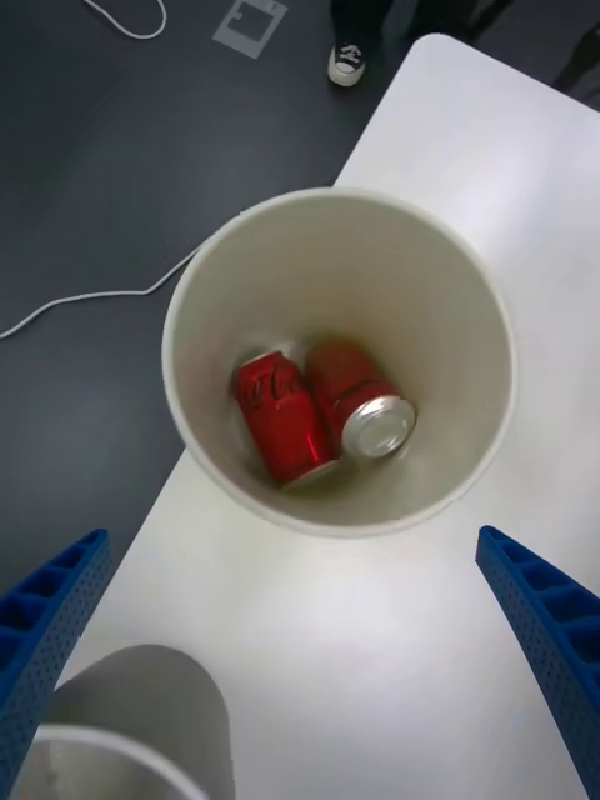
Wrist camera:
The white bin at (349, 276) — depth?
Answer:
That's 36.7 cm.
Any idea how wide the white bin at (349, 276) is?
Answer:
I'd say 19.8 cm.
